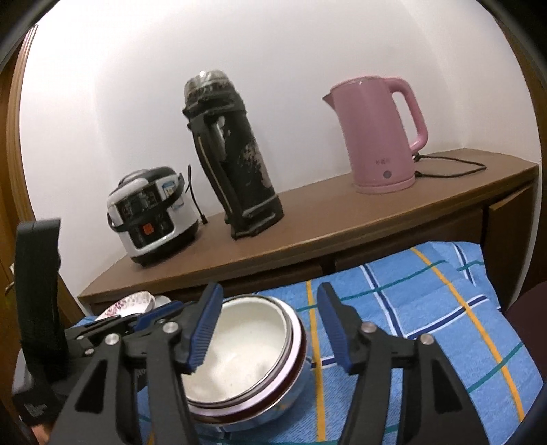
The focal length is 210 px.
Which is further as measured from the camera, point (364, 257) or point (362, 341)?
point (364, 257)

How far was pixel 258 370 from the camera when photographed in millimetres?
160

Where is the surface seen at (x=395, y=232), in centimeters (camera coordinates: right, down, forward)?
(18.9, -0.3, 26.6)

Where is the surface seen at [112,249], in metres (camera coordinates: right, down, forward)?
(-0.593, 0.056, 0.647)

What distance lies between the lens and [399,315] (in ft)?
0.547

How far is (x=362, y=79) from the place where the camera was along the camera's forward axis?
28.0cm

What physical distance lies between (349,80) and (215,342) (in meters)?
0.458

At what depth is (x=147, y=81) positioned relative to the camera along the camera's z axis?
0.537 m

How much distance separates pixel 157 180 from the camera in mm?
406

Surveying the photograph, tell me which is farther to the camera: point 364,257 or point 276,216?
point 276,216

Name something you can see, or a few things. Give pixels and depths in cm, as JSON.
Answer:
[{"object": "nested bowls", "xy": [246, 346], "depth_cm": 18.0}, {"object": "checked cloth", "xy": [427, 308], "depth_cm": 15.5}]

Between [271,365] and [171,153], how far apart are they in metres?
0.717

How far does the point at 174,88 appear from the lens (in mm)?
553

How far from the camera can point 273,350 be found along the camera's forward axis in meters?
0.167

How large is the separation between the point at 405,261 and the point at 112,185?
986 millimetres

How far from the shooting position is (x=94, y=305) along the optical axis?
43.3 cm

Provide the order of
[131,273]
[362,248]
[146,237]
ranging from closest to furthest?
[362,248] → [146,237] → [131,273]

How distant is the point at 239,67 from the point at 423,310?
2.474 ft
